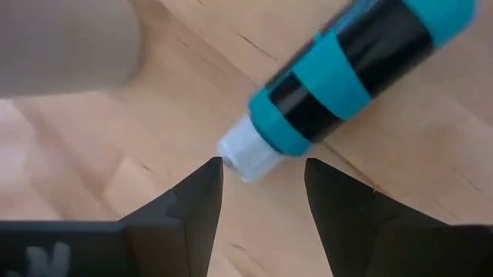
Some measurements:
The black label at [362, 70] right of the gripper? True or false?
True
